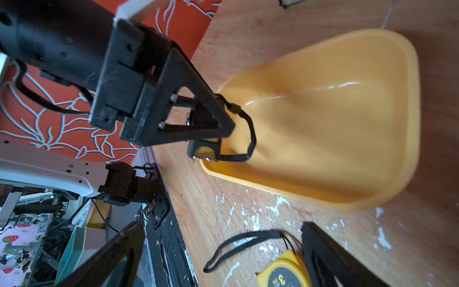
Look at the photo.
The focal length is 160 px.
Euclidean distance, fingertips → the round yellow tape measure at <286, 273>, in centimeters? Answer in JSON.
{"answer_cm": 12.6}
